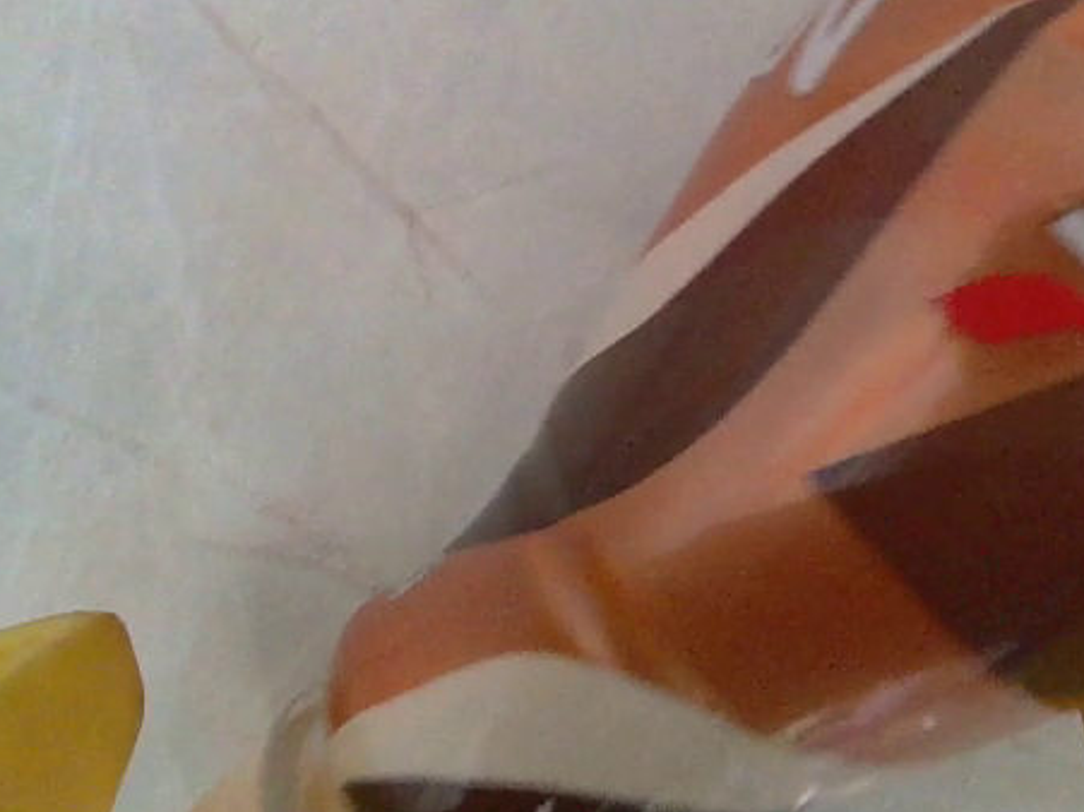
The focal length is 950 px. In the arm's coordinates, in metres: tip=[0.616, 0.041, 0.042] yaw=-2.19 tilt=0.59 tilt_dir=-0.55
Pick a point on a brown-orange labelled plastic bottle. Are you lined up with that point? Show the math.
Brown-orange labelled plastic bottle: at (880, 452)
Going straight down, the gripper lands at: (609, 665)
Error right in the picture ≈ 0.018 m
Error up in the picture ≈ 0.021 m
Picture right, in the arm's axes = (cos(yaw), sin(yaw)) = (cos(-2.19), sin(-2.19)) = (-0.580, -0.814)
Picture up, in the arm's axes = (-sin(yaw), cos(yaw)) = (0.814, -0.580)
Move = error right × picture right + error up × picture up = 0.018 × (-0.580, -0.814) + 0.021 × (0.814, -0.580) = (0.007, -0.027) m
Target = tip + move = (0.616, 0.041) + (0.007, -0.027) = (0.623, 0.014) m
Distance to move = √(0.007² + (-0.027)²) = 0.028 m
Lined up (within 0.02 m)? 0.028 ≥ 0.02, so no
